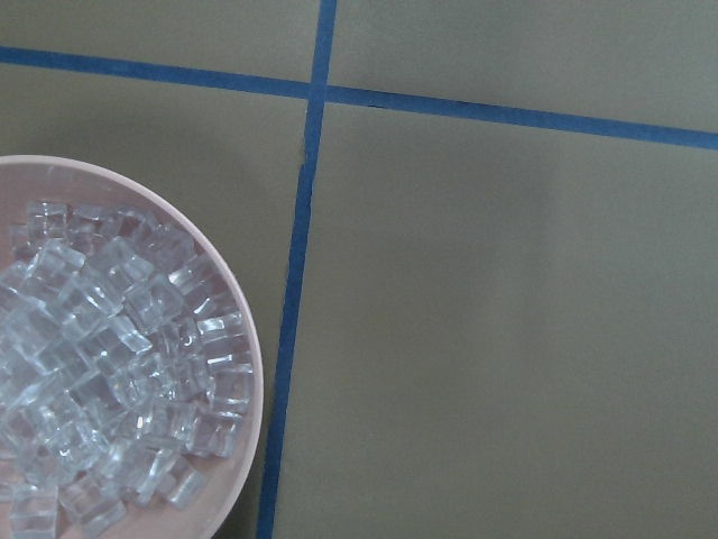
(1) Checking: how far is the surface at [281, 72] from my camera right now? Give it in inches.
Solution: 12.4
(2) Say the depth of the surface at [567, 84]. Give it in inches.
Solution: 12.5
(3) How far away from the viewer does the surface at [24, 486] sit? Give it in inches.
Solution: 10.4
(4) The surface at [49, 58] — depth? Give it in inches.
Solution: 12.4
